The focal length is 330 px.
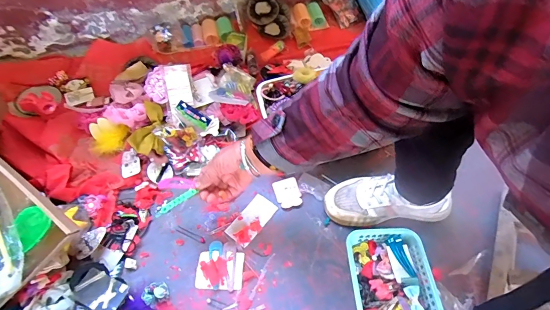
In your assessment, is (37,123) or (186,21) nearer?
(37,123)

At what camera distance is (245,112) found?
70.8 cm

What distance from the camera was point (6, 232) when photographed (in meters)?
0.502

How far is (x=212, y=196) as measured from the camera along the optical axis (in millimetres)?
540

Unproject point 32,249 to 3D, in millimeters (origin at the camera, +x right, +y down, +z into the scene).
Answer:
(-389, 152, 524)

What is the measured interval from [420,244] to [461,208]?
0.486 feet

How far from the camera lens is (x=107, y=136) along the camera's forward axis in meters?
0.708

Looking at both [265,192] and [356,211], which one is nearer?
[356,211]

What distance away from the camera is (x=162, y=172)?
2.200 ft

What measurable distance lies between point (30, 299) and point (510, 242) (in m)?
0.803

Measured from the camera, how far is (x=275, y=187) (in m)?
0.673

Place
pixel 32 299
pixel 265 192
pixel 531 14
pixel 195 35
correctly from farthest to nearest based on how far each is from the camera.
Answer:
pixel 195 35, pixel 265 192, pixel 32 299, pixel 531 14

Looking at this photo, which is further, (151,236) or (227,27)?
(227,27)

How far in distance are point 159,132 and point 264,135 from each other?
309 mm

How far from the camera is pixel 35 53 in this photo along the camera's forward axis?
0.889 m

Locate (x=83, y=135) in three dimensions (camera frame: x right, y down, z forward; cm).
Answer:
(-43.4, -4.4, 74.2)

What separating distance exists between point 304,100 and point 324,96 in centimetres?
4.0

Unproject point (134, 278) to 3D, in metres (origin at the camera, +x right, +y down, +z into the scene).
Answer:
(-0.239, 0.210, 0.558)

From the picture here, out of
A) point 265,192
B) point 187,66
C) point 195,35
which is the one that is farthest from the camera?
point 195,35

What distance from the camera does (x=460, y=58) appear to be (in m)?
0.180

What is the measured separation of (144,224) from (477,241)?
2.068 ft

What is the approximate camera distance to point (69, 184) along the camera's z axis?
626 millimetres

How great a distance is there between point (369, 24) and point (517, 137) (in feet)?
0.498
